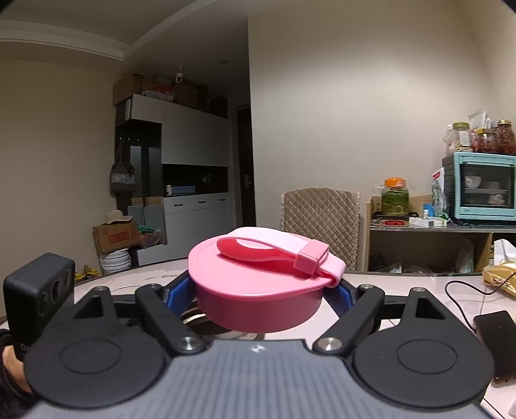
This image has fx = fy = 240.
Find the distance between the pink lid and the camera. Measure in cm. Approximately 10.5 cm.
Tell me the width of the pink lid in the real world. Measure in cm. Looks like 7.5 cm.
